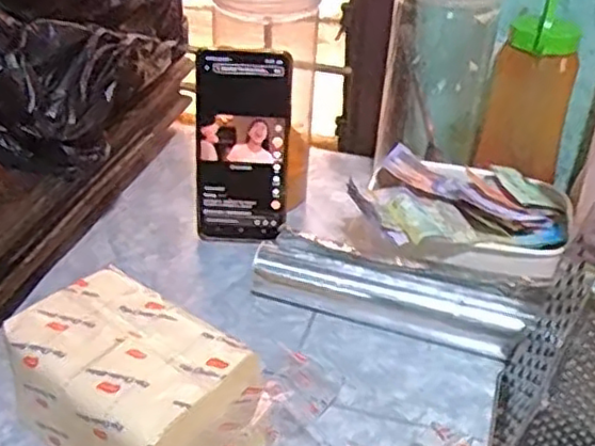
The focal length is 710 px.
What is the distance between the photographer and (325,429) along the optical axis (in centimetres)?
46.3

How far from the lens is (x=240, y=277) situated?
1.930 ft

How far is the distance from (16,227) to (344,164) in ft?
1.159

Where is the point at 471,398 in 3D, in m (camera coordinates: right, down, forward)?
(0.119, 0.120, 0.490)

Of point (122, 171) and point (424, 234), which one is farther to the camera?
point (122, 171)

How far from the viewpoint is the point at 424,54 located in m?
0.652

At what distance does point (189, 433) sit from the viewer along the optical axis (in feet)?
1.184

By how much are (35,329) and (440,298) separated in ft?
0.915

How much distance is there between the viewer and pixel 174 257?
608mm

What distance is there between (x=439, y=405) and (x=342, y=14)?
453 millimetres

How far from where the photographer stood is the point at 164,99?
2.336 ft

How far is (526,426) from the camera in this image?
39.4 centimetres

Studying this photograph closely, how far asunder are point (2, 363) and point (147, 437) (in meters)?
0.191

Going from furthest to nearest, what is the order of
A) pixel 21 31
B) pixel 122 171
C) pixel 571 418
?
pixel 122 171
pixel 21 31
pixel 571 418

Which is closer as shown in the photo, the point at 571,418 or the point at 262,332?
the point at 571,418

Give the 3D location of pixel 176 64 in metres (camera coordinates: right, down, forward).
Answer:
(-0.123, -0.161, 0.712)

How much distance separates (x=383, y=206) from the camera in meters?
0.578

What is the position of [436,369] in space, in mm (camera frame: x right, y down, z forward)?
(100, 105, 513)

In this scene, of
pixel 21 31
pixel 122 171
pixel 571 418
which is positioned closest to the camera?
pixel 571 418

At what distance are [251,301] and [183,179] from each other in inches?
7.82

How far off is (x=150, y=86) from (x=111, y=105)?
0.088 metres

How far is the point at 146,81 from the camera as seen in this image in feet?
2.119
